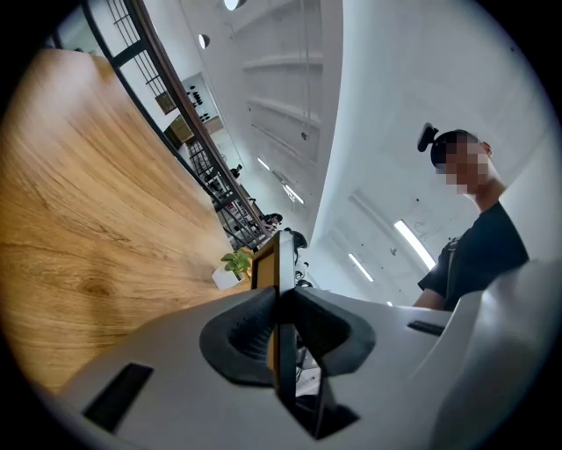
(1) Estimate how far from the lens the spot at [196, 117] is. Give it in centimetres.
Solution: 55
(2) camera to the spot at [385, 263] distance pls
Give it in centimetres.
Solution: 340
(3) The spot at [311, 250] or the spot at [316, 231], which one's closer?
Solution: spot at [316, 231]
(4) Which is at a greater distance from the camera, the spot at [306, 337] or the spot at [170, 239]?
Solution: spot at [170, 239]
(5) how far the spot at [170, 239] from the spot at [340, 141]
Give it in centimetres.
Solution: 184
